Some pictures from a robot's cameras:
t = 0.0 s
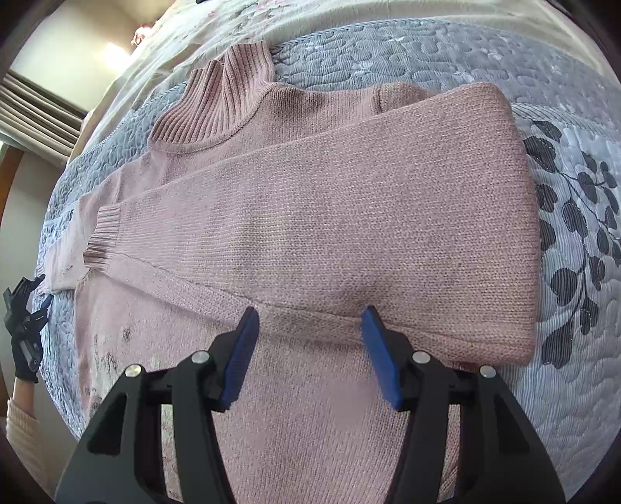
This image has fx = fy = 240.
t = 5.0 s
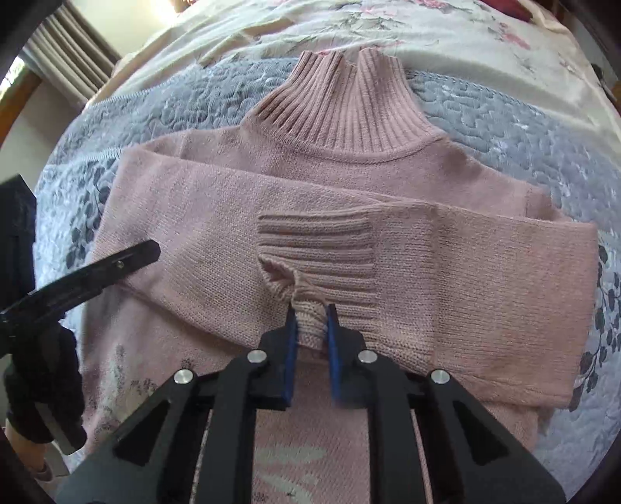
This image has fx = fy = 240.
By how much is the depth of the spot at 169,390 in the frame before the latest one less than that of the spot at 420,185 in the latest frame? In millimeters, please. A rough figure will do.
103
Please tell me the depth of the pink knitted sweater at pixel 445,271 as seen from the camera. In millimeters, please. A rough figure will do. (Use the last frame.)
144
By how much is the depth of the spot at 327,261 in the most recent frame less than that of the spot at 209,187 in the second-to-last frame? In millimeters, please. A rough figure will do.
53
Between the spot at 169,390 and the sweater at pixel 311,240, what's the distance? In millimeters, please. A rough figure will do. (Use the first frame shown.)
107
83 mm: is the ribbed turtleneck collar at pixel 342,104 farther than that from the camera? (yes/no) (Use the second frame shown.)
yes
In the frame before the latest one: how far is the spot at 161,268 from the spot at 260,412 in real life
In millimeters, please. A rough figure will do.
147
